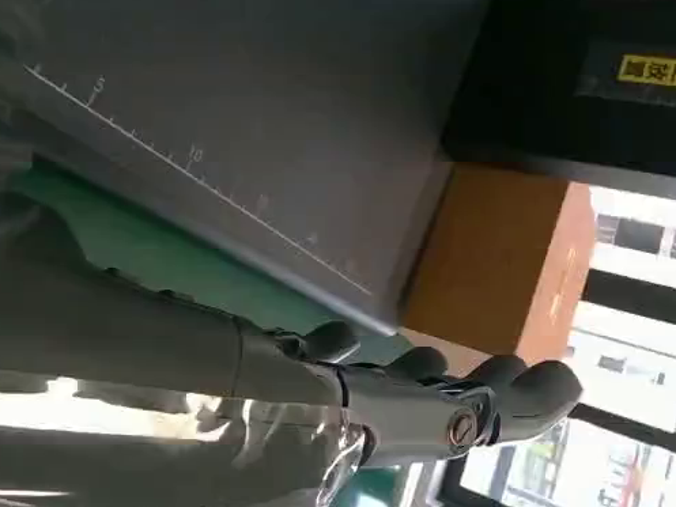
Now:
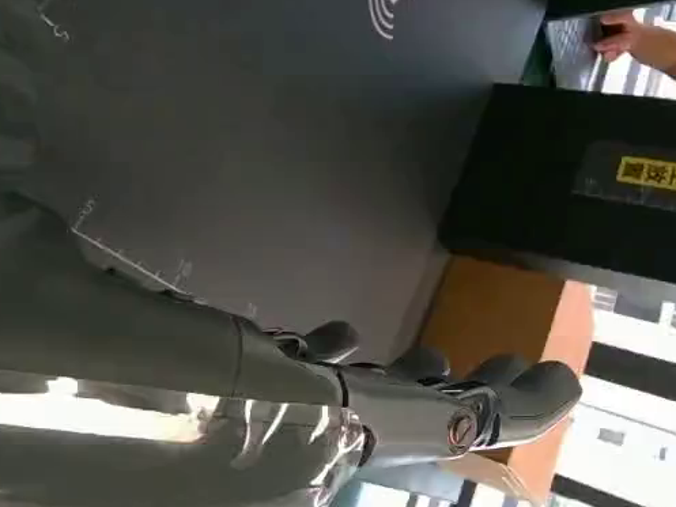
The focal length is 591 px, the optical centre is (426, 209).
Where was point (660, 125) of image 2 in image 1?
[661, 22]
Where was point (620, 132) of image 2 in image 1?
[622, 31]
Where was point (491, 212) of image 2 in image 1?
[494, 118]
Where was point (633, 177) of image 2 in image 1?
[634, 75]
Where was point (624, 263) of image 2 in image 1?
[626, 160]
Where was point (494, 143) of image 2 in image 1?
[495, 49]
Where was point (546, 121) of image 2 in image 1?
[547, 25]
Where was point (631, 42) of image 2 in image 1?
out of view
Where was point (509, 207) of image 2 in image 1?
[511, 111]
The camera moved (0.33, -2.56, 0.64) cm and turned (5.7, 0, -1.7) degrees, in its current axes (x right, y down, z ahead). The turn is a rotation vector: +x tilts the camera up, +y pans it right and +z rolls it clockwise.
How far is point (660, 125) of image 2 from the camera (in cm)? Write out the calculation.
Same point in image 1: (661, 22)
Lens distortion: small
Without the rotation = (661, 22) rotated by (-5.7, 0, 1.7) degrees = (660, 92)
Disparity in y = 92 - 125 = -33 px
Pixels from centre = 92 - 209 = -117 px
Depth = (focal length * move down - pixels from centre * move ahead) / disparity = (591 * (-2.56) - (-117) * 0.64) / (-33) = (-1512.96 - (-74.88)) / (-33) = -1438.08 / (-33) = 43.6 cm
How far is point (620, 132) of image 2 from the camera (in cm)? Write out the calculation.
Same point in image 1: (622, 31)
Lens distortion: small
Without the rotation = (622, 31) rotated by (-5.7, 0, 1.7) degrees = (622, 99)
Disparity in y = 99 - 132 = -33 px
Pixels from centre = 99 - 209 = -110 px
Depth = (focal length * move down - pixels from centre * move ahead) / disparity = (591 * (-2.56) - (-110) * 0.64) / (-33) = (-1512.96 - (-70.4)) / (-33) = -1442.56 / (-33) = 43.7 cm
